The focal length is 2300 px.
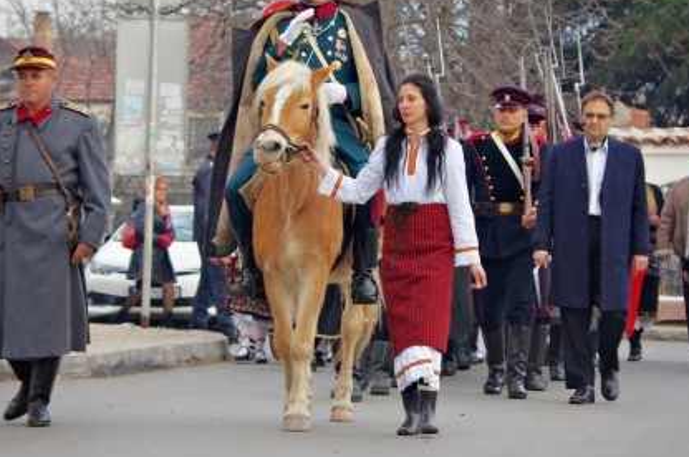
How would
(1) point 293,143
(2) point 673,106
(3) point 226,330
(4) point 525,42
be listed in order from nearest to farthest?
(1) point 293,143 < (3) point 226,330 < (4) point 525,42 < (2) point 673,106

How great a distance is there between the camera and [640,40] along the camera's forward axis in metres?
38.8

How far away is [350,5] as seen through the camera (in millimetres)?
14016

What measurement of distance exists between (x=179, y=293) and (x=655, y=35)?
1466 centimetres

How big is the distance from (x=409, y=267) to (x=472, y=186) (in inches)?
168

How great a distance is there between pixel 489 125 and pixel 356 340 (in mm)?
17326

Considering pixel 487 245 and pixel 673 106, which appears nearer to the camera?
pixel 487 245

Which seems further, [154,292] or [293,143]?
[154,292]

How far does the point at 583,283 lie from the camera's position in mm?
14908

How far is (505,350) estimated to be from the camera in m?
16.7

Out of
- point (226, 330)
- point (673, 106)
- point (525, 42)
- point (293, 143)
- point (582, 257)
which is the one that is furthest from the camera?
point (673, 106)

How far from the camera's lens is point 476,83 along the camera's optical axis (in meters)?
29.3

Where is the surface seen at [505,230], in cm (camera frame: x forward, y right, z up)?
(1627, 115, -2)

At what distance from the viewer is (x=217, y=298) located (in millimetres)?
22411

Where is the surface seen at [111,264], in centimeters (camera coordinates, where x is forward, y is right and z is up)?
(2706, -274, -42)

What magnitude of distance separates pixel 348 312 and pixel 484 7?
16.8m

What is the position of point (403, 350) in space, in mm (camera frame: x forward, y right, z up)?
(12429, 318, -659)

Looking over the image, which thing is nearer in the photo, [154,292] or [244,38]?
[244,38]

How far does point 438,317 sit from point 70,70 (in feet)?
177

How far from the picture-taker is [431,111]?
12.6 metres

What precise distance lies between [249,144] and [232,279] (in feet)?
2.64

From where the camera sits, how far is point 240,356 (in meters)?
19.7

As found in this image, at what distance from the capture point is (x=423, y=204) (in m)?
12.5
